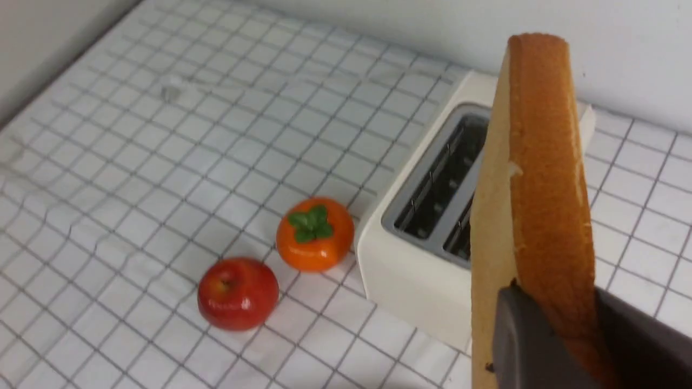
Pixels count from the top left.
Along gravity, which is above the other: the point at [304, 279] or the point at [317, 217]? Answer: the point at [317, 217]
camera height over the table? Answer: ~489 millimeters
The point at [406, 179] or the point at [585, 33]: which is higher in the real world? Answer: the point at [406, 179]
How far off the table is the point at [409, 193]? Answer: ~157 millimeters
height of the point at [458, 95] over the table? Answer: ~168 millimeters
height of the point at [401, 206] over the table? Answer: ~155 millimeters
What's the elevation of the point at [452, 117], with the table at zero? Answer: ~165 millimeters
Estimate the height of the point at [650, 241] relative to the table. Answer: ~0 millimeters
